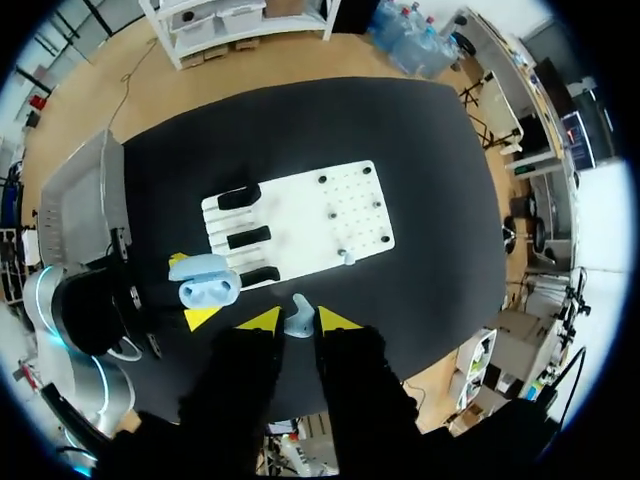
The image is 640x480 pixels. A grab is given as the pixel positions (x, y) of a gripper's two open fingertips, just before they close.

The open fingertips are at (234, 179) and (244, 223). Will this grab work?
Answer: Yes

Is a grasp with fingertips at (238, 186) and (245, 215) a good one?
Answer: Yes

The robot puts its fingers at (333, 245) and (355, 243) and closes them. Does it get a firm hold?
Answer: No

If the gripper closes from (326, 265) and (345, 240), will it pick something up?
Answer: No

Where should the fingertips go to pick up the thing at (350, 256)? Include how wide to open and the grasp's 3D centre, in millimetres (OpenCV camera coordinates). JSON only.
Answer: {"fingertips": [[333, 256], [356, 255]], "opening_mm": 37, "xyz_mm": [59, 35, 328]}

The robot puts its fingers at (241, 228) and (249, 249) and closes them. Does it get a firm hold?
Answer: Yes

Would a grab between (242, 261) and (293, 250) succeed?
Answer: No

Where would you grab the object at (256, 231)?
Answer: [[247, 224], [254, 250]]

